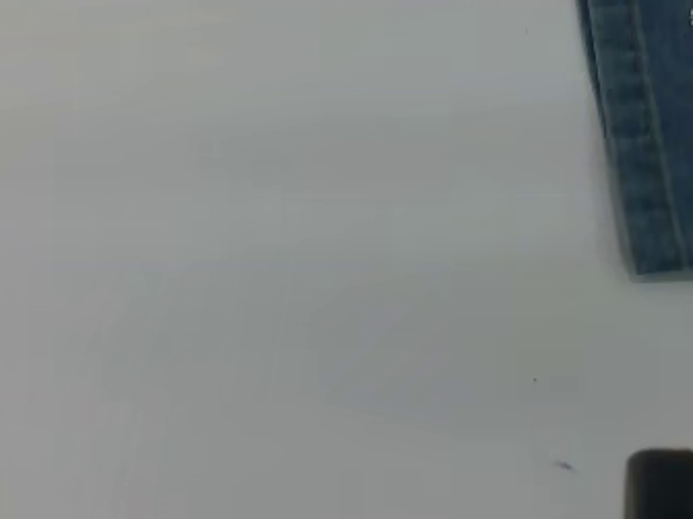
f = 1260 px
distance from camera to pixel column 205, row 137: 475 mm
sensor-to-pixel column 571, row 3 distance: 488 mm
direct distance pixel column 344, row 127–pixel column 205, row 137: 51 mm
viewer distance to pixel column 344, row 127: 472 mm
